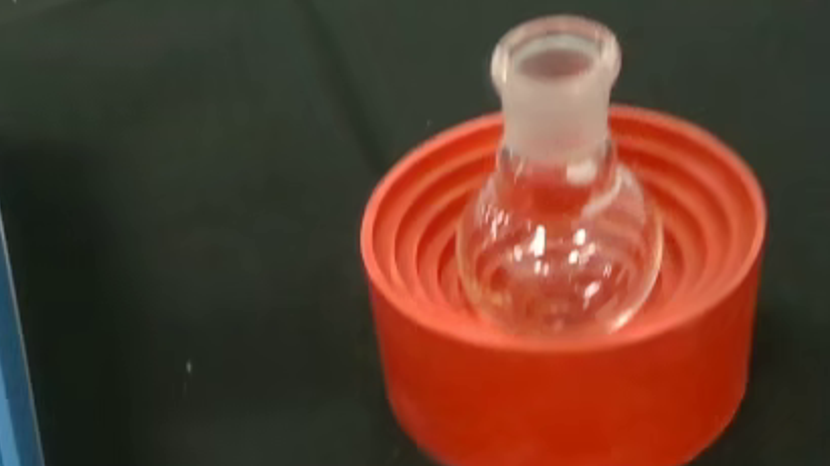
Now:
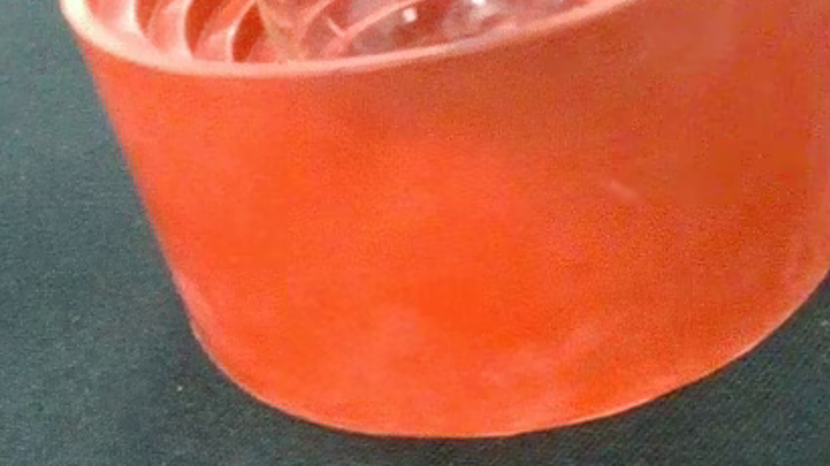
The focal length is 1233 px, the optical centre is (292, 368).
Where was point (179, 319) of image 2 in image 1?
[388, 405]
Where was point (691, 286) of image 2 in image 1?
[667, 435]
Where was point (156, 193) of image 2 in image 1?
[407, 364]
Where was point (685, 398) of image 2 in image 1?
out of view
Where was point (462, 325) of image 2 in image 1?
[560, 448]
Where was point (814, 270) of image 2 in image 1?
[725, 420]
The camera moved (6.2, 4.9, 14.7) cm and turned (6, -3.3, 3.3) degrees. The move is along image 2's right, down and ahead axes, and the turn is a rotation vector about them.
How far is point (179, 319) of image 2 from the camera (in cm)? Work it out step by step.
In image 1: (388, 405)
Lens distortion: small
Corrected for the turn = (388, 405) rotated by (-6, 3.3, -3.3) degrees = (467, 528)
Disparity in x = 467 - 179 = 288 px
Pixels from centre = 467 - 292 = 175 px
Depth = (focal length * move right - pixels from centre * move ahead) / disparity = (1233 * 6.2 - 175 * 14.7) / 288 = (7644.6 - 2572.5) / 288 = 5072.1 / 288 = 17.6 cm
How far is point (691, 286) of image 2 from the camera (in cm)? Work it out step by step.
In image 1: (667, 435)
Lens distortion: small
Corrected for the turn = (667, 435) rotated by (-6, 3.3, -3.3) degrees = (758, 544)
Disparity in y = 544 - 286 = 258 px
Pixels from centre = 544 - 368 = 176 px
Depth = (focal length * move down - pixels from centre * move ahead) / disparity = (1233 * 4.9 - 176 * 14.7) / 258 = (6041.7 - 2587.2) / 258 = 3454.5 / 258 = 13.4 cm
